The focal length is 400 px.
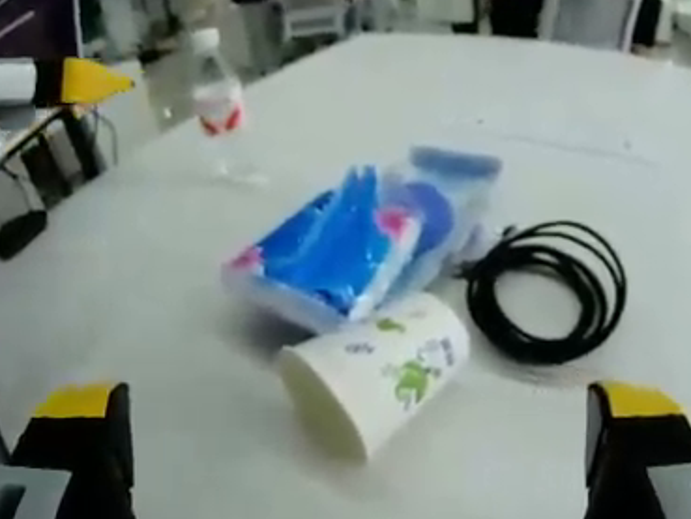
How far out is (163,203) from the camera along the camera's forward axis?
0.432 meters

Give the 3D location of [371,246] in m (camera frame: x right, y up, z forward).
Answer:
(0.018, 0.009, 0.277)

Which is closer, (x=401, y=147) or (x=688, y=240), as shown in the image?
(x=688, y=240)

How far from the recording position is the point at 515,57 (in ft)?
2.264

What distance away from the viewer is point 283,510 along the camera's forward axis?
17.4 cm

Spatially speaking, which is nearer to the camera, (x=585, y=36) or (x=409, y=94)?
(x=409, y=94)

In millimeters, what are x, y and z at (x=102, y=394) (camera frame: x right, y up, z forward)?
(-65, -38, 89)

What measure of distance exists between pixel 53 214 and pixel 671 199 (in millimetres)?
775

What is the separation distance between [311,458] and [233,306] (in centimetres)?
13.6

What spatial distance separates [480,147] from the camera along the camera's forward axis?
0.416 meters

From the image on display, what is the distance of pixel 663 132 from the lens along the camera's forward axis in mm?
388

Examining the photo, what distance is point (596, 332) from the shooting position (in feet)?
0.683

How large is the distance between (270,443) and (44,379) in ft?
0.690

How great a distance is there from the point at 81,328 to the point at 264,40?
3.595 metres

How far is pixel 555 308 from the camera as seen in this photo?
9.46 inches

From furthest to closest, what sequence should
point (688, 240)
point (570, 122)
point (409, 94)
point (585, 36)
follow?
point (585, 36) → point (409, 94) → point (570, 122) → point (688, 240)

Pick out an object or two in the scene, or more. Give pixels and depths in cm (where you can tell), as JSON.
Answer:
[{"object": "blue packet", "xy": [356, 238], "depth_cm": 27.8}, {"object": "black cable", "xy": [547, 287]}, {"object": "bottle", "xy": [218, 105], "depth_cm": 36.5}, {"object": "paper cup", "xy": [375, 371], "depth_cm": 16.7}]

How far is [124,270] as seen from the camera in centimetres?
34.4
